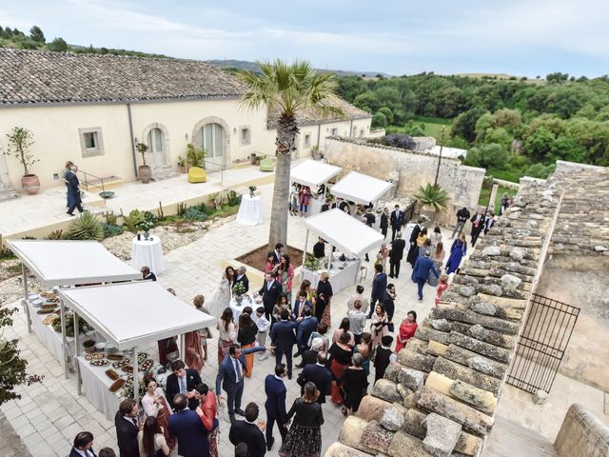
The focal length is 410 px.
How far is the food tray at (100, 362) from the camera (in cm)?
691.8
